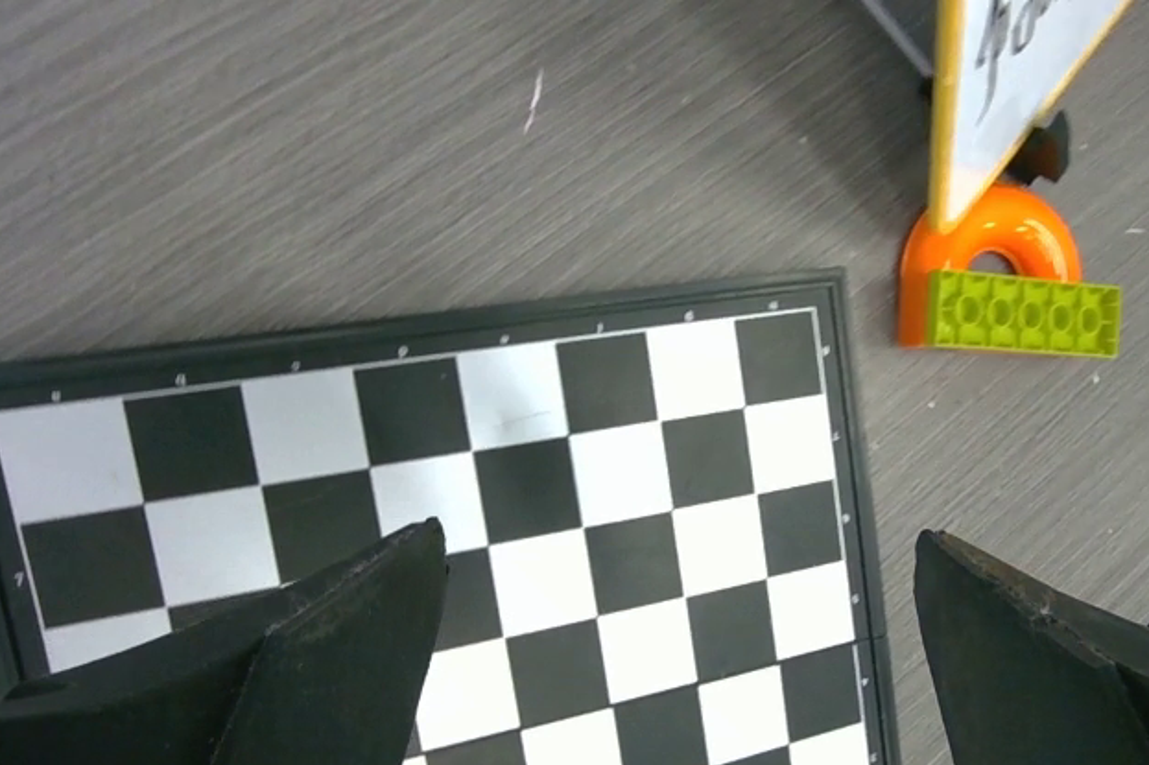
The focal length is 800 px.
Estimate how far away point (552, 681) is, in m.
0.304
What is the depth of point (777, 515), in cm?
32.7
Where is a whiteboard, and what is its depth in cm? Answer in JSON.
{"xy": [1026, 41], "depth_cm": 28.2}
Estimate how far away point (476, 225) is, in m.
0.305
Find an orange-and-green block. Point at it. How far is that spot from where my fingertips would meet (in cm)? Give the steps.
Where the fingertips would meet: at (677, 543), depth ≈ 14.9 cm
Orange-and-green block: at (993, 312), depth ≈ 34.3 cm
Ahead = object depth − fingertip depth = 34.3 − 14.9 = 19.4 cm
Right of the fingertips ≈ 13.3 cm
Down from the fingertips ≈ -7.6 cm
Straight-line distance = √(ahead² + right² + down²) = √(19.4² + 13.3² + (-7.6)²) = 24.7 cm
